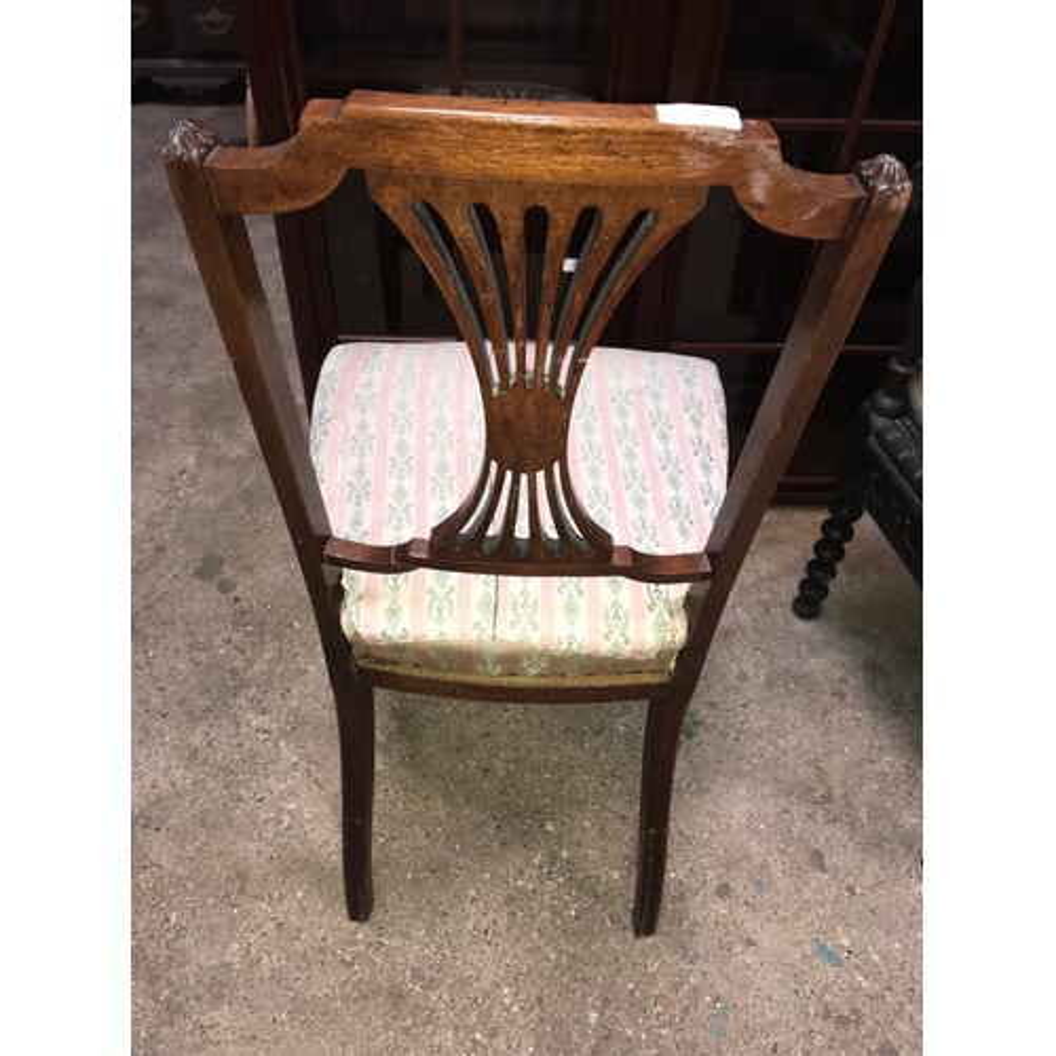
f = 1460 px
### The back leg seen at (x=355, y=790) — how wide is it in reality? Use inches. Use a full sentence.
The real width of the back leg seen at (x=355, y=790) is roughly 1.3 in.

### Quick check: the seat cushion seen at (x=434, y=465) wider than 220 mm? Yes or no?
Yes.

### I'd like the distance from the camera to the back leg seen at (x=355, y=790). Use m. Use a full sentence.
Seen from the camera, the back leg seen at (x=355, y=790) lies at a depth of 1.541 m.

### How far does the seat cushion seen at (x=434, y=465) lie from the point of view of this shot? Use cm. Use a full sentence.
From the viewpoint of this photo, the seat cushion seen at (x=434, y=465) is 142.4 cm away.

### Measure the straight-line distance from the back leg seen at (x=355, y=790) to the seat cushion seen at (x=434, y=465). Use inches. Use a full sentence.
From the back leg seen at (x=355, y=790) to the seat cushion seen at (x=434, y=465) it is 14.5 in.

